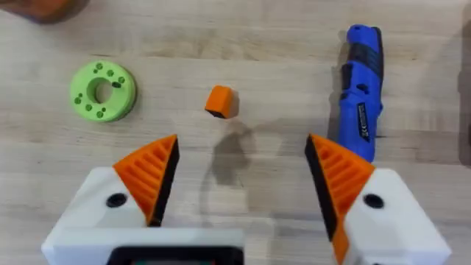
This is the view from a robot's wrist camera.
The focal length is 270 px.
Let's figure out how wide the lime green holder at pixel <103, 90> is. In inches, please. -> 4 inches
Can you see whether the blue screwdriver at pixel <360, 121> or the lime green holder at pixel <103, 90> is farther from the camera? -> the lime green holder
